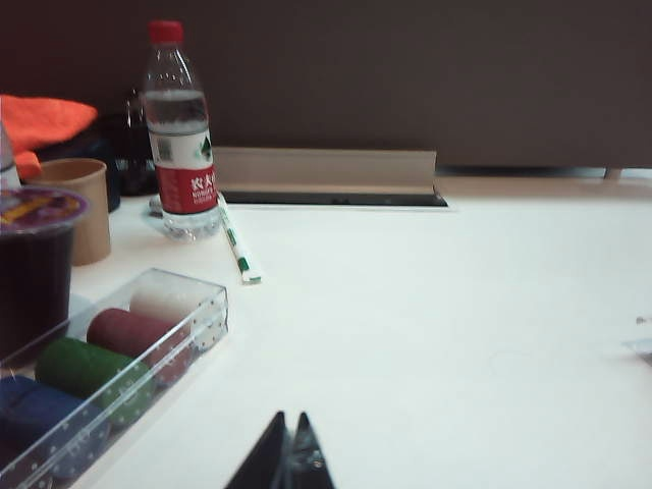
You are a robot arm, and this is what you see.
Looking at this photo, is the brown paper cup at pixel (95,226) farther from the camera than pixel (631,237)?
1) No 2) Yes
1

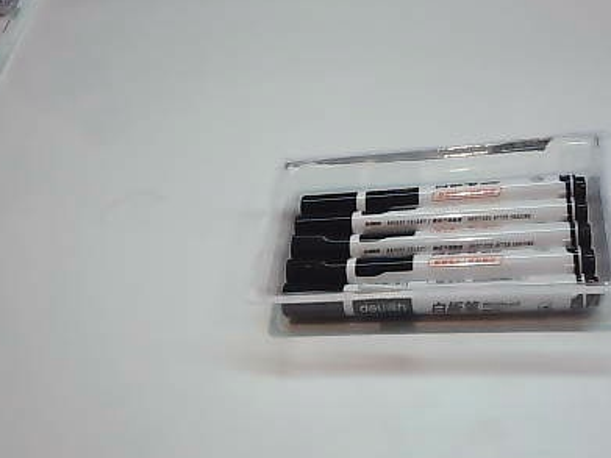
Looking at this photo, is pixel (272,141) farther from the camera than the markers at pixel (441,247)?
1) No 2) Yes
2

